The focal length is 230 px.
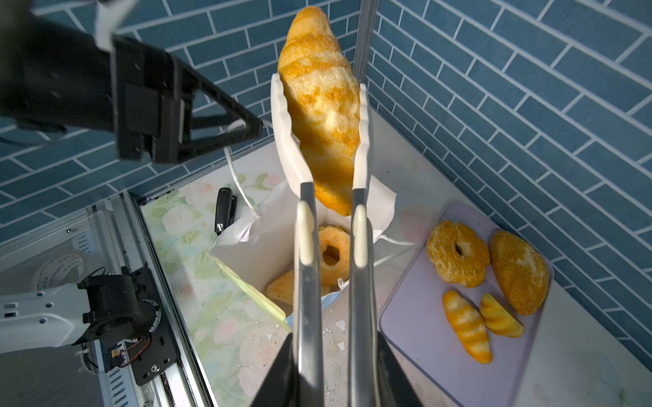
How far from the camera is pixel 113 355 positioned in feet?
1.371

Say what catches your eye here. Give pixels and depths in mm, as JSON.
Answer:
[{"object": "round white disc", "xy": [59, 273], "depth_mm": 478}]

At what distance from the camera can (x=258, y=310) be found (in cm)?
47.5

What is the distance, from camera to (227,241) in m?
0.262

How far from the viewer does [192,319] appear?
461mm

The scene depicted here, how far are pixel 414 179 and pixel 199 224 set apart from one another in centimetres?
56.2

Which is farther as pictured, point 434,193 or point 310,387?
point 434,193

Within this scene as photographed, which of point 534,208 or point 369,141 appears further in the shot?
point 534,208

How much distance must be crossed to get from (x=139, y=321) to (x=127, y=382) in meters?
0.121

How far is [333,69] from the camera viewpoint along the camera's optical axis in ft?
0.488

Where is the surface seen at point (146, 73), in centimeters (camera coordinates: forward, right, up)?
(13.9, -11.2, 7.9)

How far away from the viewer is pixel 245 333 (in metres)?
0.455

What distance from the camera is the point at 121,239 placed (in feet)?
1.729

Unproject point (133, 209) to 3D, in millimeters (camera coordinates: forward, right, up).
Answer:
(557, -482, 8)

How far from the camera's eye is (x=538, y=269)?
46.4 cm

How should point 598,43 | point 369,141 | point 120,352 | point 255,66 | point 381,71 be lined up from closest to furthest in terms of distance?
point 369,141, point 598,43, point 120,352, point 255,66, point 381,71

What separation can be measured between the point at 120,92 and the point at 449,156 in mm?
671

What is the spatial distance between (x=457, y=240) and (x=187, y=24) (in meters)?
0.673
